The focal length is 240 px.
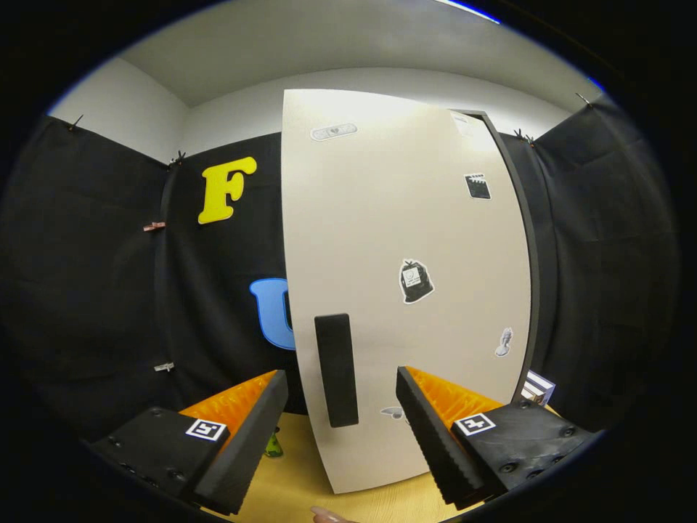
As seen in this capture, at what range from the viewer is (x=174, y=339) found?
674 millimetres

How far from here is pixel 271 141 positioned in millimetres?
826

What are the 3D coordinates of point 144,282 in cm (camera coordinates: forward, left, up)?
(64.0, 75.4, -7.8)

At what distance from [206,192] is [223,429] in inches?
38.41

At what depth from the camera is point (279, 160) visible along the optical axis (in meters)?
0.81

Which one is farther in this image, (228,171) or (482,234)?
(228,171)

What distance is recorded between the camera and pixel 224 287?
28.87 inches

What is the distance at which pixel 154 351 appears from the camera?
596 mm

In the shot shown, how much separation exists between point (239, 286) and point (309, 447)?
638mm

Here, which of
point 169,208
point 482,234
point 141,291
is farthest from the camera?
point 169,208

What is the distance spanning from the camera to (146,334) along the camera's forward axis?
1.927 ft

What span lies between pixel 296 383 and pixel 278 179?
81.8 centimetres

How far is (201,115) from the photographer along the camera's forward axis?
3.025ft

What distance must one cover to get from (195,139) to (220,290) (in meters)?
0.94

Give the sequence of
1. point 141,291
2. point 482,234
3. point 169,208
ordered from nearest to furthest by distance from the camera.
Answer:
point 482,234, point 141,291, point 169,208

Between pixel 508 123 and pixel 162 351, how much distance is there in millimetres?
2016

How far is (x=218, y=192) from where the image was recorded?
790 millimetres

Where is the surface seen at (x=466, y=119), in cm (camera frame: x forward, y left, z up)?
(27.5, -18.7, 25.8)

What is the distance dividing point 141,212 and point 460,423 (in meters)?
1.10

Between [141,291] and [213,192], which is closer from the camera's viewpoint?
[141,291]

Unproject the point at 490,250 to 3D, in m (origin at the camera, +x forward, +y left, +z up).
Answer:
(0.256, -0.174, 0.017)

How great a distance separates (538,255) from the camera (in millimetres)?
777
